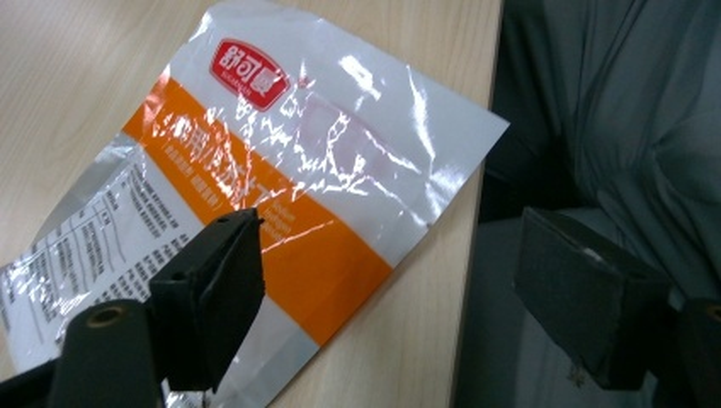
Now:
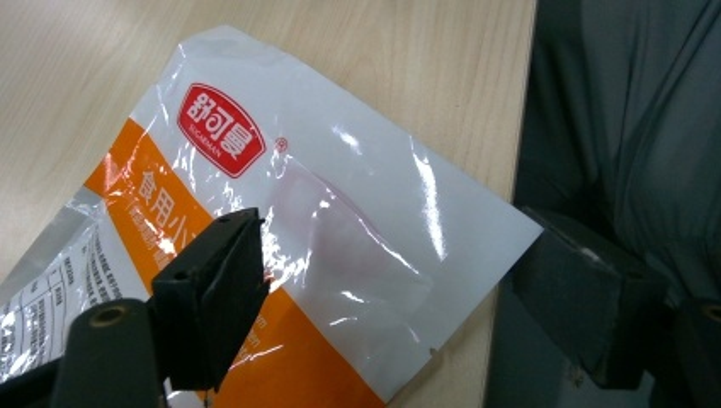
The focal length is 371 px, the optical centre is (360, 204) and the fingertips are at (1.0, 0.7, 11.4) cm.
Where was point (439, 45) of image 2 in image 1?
[427, 11]
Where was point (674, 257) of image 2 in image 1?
[618, 188]
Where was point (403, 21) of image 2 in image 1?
out of view
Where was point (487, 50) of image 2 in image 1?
[465, 14]
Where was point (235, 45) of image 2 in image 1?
[257, 8]
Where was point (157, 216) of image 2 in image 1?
[191, 151]
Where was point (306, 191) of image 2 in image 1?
[325, 116]
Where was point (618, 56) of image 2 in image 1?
[573, 28]
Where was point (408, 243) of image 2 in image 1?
[408, 148]
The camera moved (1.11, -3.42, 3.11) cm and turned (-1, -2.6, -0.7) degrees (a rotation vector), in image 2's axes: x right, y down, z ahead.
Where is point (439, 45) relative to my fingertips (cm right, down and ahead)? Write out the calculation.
Same point in image 1: (427, 11)
Lens distortion: small
Without the rotation = (427, 11) rotated by (1, 2.6, 0.7) degrees = (448, 2)
Disparity in y = 2 − 45 = -43 px
Pixels from centre = 2 − 204 = -202 px
Depth = (focal length × move down − pixels from centre × move ahead) ÷ disparity = (371 × (-3.42) − (-202) × 3.11) ÷ (-43) = (-1268.82 − (-628.22)) ÷ (-43) = -640.6 ÷ (-43) = 14.9 cm
Right of the camera = (x − centre x) × depth ÷ focal length = (439 − 360) × 14.9 ÷ 371 = 3.2 cm
Down from the camera = (y − centre y) × depth ÷ focal length = (45 − 204) × 14.9 ÷ 371 = -6.4 cm
Offset = (right, down, depth) − fingertips = (3.2, -6.4, 14.9) − (1.0, 0.7, 11.4) = (2.2, -7.1, 3.5) cm
Between the fingers? no
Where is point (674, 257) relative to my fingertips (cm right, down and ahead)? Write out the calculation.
Same point in image 1: (618, 188)
Lens distortion: small
Without the rotation = (618, 188) rotated by (1, 2.6, 0.7) degrees = (644, 184)
Disparity in y = 184 − 257 = -73 px
Pixels from centre = 184 − 204 = -20 px
Depth = (focal length × move down − pixels from centre × move ahead) ÷ disparity = (371 × (-3.42) − (-20) × 3.11) ÷ (-73) = (-1268.82 − (-62.2)) ÷ (-73) = -1206.62 ÷ (-73) = 16.5 cm
Right of the camera ≈ 14.1 cm
Down from the camera ≈ 2.4 cm
Offset = (right, down, depth) − fingertips = (14.1, 2.4, 16.5) − (1.0, 0.7, 11.4) = (13.1, 1.7, 5.1) cm
Between the fingers? no
